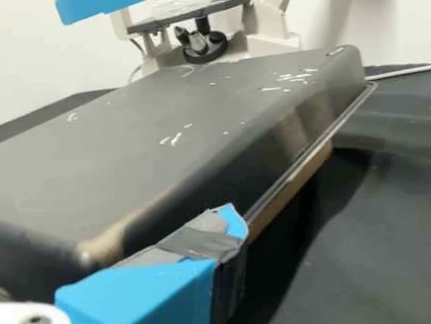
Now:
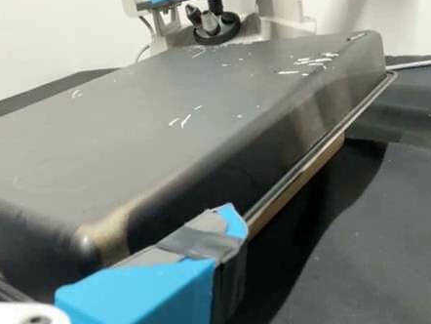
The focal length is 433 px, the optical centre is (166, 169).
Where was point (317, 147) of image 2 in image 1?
[302, 158]
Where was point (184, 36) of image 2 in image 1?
[174, 56]
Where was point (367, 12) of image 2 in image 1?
[348, 25]
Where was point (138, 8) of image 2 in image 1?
[129, 31]
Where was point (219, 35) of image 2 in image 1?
[208, 54]
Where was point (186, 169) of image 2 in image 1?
[177, 184]
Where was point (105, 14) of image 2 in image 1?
[97, 37]
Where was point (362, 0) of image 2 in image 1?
[343, 13]
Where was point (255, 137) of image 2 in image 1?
[242, 151]
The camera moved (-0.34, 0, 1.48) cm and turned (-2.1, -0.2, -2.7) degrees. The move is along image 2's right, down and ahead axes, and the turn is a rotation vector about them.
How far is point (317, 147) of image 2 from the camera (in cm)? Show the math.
Same point in image 1: (302, 158)
Lens distortion: small
Corrected for the turn = (302, 158) rotated by (2.1, 0.2, 2.7) degrees = (305, 149)
Shift in x = 305 - 317 = -12 px
Pixels from centre = 305 - 166 = 139 px
Depth = (focal length * move right - pixels from centre * move ahead) / shift = (433 * (-0.34) - 139 * 1.48) / (-12) = (-147.22 - 205.72) / (-12) = -352.94 / (-12) = 29.4 cm
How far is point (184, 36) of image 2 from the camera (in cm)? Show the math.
Same point in image 1: (174, 56)
Lens distortion: small
Corrected for the turn = (174, 56) rotated by (2.1, 0.2, 2.7) degrees = (181, 39)
Shift in x = 181 - 184 = -3 px, too small to triangulate
Estimated depth ~ 64.1 cm
